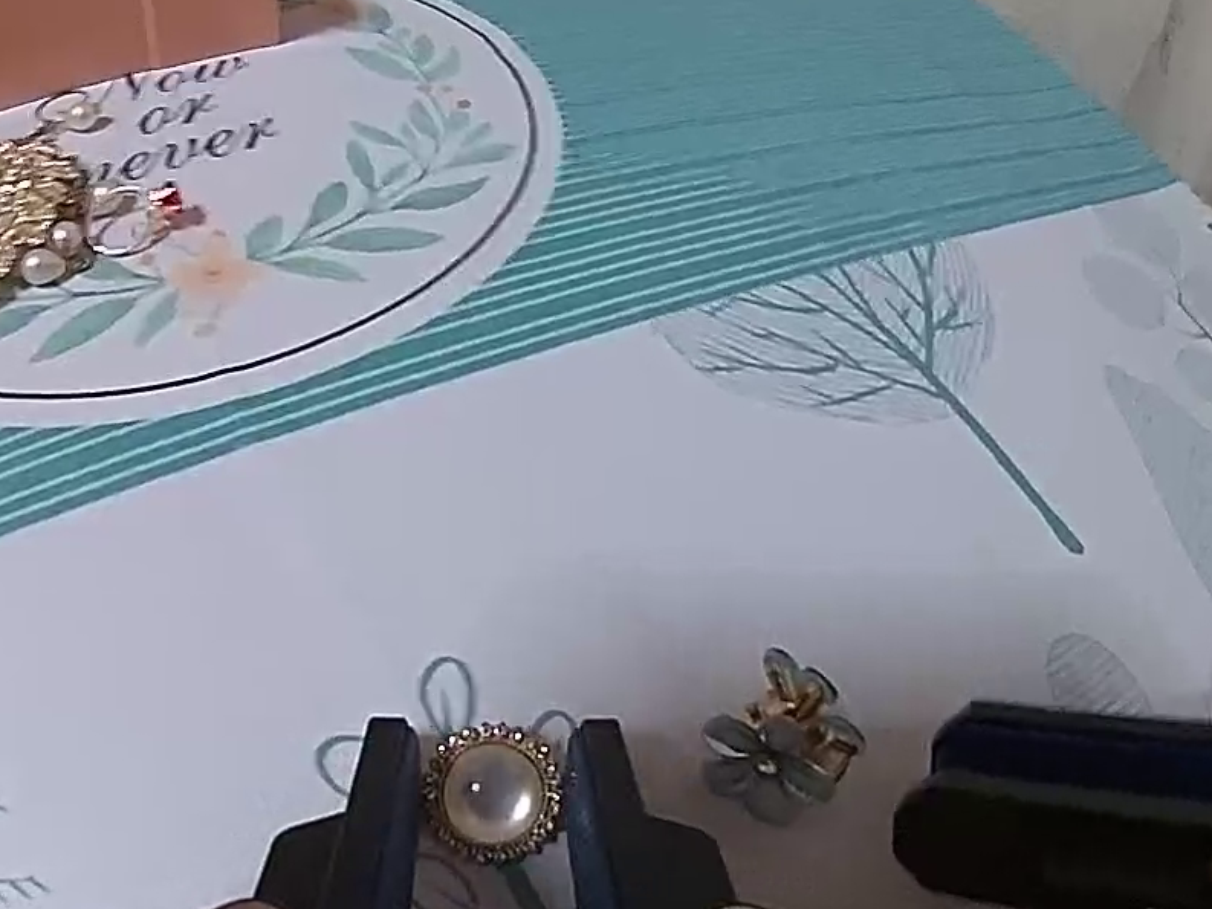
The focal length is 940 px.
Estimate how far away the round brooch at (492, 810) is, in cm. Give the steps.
Actual span: about 2.0 cm
Edge pixels: (492, 723), (492, 862)
Span in the image = 862 - 723 = 139 px
Distance from the camera = focal length * actual span / span in the image = 940 * 2.0 / 139 = 13.5 cm
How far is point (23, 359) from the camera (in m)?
0.167
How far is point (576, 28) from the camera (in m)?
0.258
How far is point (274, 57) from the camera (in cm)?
23.4
